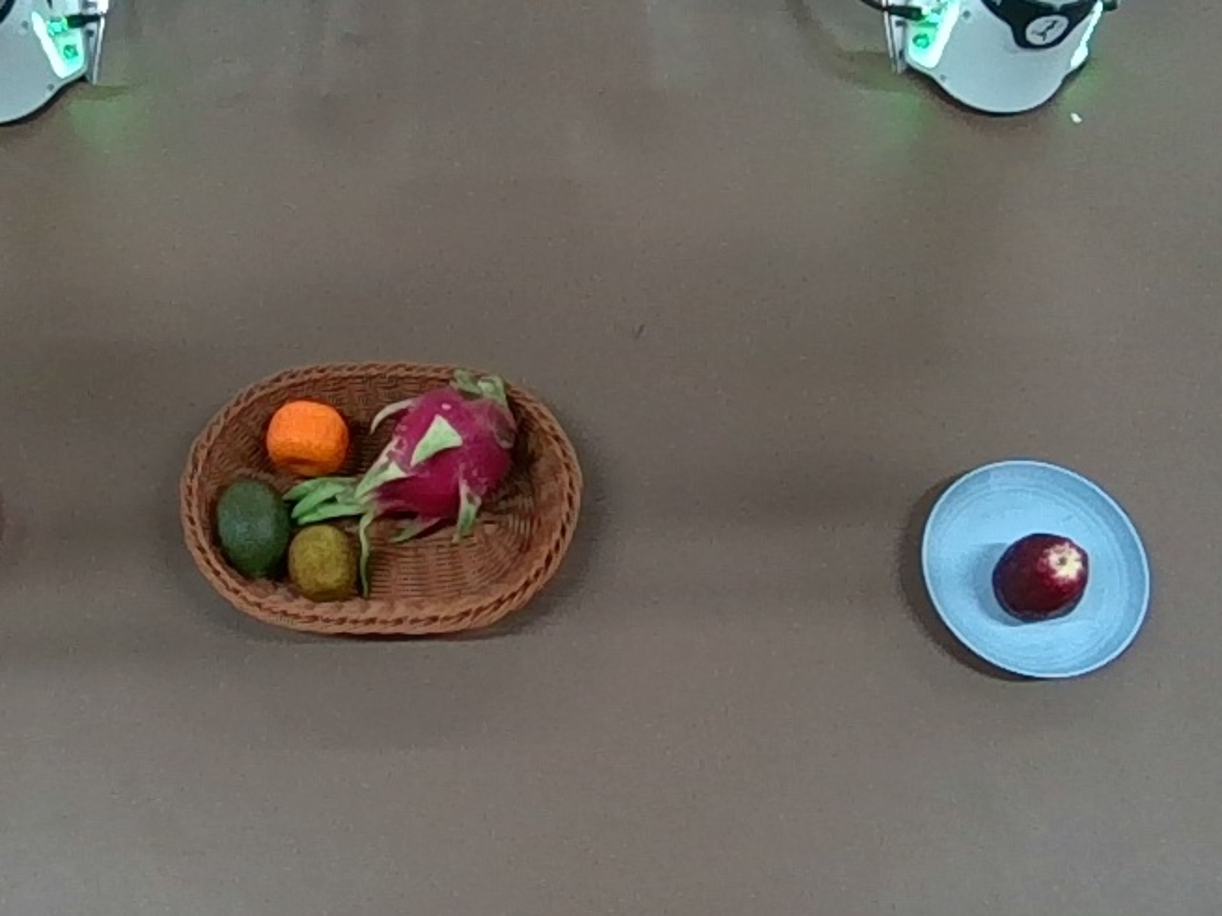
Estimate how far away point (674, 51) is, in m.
1.304
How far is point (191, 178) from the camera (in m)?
1.267
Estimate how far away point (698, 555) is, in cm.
111.5
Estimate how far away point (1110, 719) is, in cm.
105.5
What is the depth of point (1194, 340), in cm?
118.1
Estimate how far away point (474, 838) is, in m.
1.028
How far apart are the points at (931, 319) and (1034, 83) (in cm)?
28.5
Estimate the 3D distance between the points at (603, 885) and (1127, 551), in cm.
55.2
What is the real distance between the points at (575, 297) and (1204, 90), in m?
0.706
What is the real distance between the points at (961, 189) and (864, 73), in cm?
16.8
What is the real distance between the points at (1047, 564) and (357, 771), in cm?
60.3
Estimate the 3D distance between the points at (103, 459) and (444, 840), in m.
0.476
